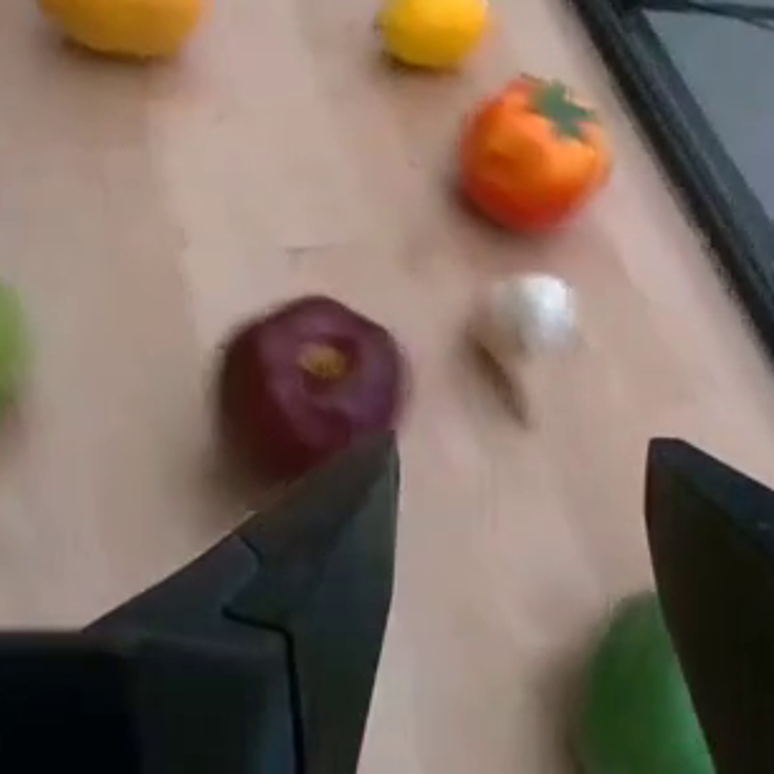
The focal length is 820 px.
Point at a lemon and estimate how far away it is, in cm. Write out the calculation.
Location: (433, 13)
Endpoints: (389, 0), (477, 44)
Size in the image = √((477 - 389)² + (44 - 0)²) = 98 px
Actual size ≈ 5.6 cm
Distance = focal length · actual size / size in the image = 820 · 5.6 / 98 = 46.9 cm
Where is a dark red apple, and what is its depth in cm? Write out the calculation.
Location: (314, 373)
Endpoints: (225, 424), (394, 337)
Size in the image = √((394 - 225)² + (424 - 337)²) = 190 px
Actual size ≈ 6.4 cm
Distance = focal length · actual size / size in the image = 820 · 6.4 / 190 = 27.6 cm
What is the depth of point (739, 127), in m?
2.147
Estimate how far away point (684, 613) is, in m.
0.093
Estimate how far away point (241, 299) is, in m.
0.370
